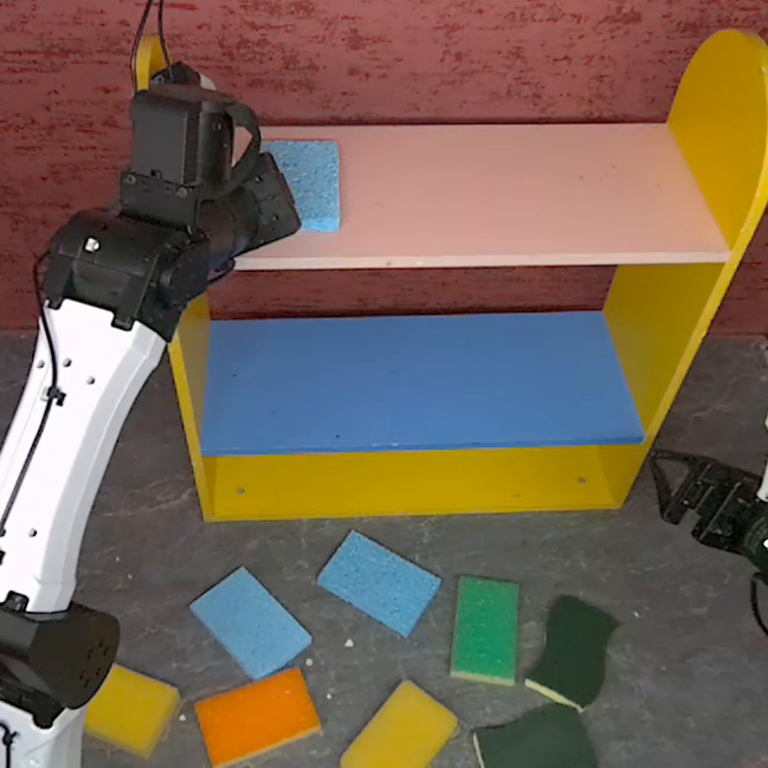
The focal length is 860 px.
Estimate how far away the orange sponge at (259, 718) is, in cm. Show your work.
Opposite edges: (205, 735), (313, 700)
True size ≈ 11.5 cm
Apparent size = √((313 - 205)² + (735 - 700)²) = 114 px
Depth = focal length × true size / apparent size = 860 × 11.5 / 114 = 86.8 cm
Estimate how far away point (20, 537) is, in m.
0.490
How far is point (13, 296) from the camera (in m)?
1.231
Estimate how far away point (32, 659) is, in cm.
47.5
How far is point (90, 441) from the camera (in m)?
0.508
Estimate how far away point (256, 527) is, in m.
1.043
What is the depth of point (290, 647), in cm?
92.7
